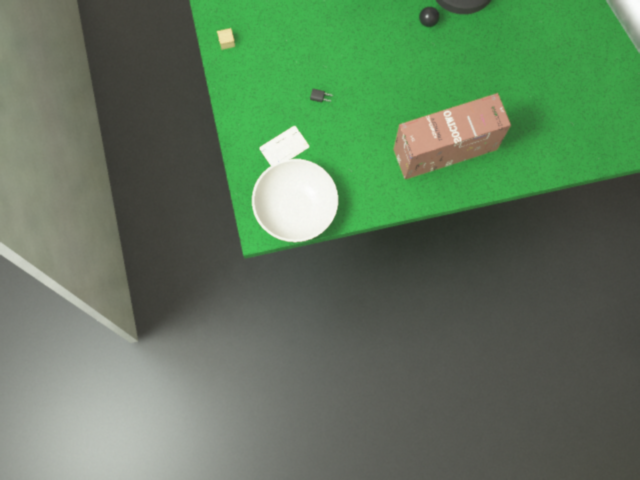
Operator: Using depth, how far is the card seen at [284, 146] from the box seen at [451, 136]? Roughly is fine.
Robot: approximately 0.3 metres
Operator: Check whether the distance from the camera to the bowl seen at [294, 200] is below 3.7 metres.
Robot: yep
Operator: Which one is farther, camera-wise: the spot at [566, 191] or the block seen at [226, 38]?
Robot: the spot at [566, 191]
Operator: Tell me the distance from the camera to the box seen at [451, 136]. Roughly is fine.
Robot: approximately 1.8 metres
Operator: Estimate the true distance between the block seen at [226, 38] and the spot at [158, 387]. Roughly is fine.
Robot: approximately 1.0 metres
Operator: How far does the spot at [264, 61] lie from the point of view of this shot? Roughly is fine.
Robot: approximately 1.9 metres
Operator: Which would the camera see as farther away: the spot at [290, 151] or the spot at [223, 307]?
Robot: the spot at [223, 307]
